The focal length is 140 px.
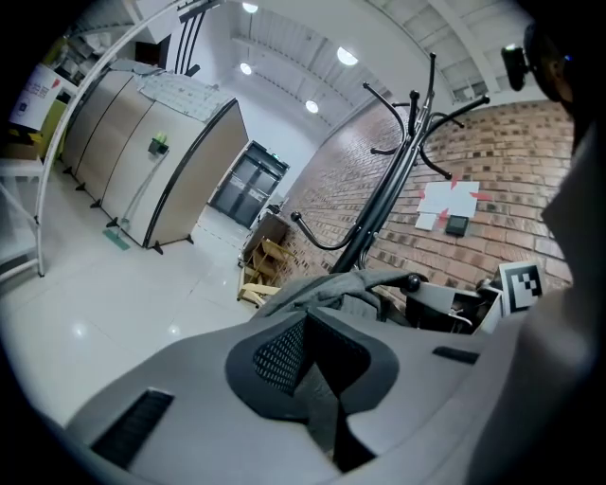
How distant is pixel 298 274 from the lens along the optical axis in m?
1.300

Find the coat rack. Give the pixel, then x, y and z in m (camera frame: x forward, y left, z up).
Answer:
(390, 185), at (0.250, -0.174, 0.115)

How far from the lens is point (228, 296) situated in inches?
54.26

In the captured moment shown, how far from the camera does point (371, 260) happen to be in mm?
728

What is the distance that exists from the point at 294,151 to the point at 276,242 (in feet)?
12.710

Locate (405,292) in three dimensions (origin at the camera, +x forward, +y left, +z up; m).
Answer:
(0.149, -0.125, -0.062)

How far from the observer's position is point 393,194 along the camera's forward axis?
0.246 metres

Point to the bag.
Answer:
[326,288]

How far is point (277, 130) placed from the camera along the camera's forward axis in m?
4.011

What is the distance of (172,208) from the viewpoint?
3.621 ft

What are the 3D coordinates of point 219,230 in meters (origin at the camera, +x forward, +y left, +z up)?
(2.881, 1.870, 0.256)

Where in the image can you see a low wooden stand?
(261, 276)

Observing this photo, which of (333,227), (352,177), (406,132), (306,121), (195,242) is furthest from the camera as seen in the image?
(306,121)

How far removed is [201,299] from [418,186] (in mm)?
1832

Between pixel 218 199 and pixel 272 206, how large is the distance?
2.012 m

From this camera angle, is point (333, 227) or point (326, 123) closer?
point (333, 227)

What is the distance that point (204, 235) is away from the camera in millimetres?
2192

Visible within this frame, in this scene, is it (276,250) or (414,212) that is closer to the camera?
(414,212)

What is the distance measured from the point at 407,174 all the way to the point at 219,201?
4926 mm

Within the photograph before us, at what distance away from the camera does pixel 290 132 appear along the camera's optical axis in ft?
13.629
